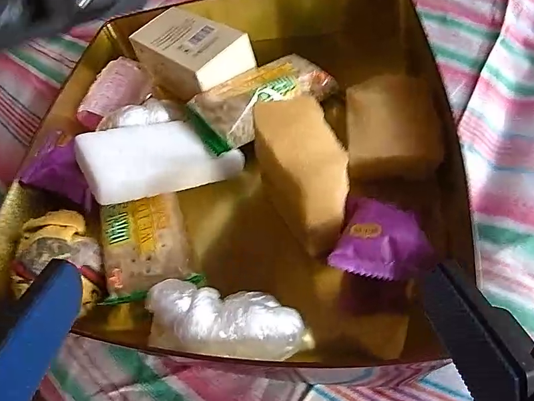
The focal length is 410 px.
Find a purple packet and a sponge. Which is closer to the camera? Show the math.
Purple packet: pixel (381, 242), depth ≈ 17.9 cm
Sponge: pixel (300, 152), depth ≈ 20.1 cm
Comparison: 17.9 < 20.1
Closer to the camera: purple packet
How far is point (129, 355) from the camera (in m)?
0.209
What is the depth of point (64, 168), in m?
0.263
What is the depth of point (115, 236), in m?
0.232
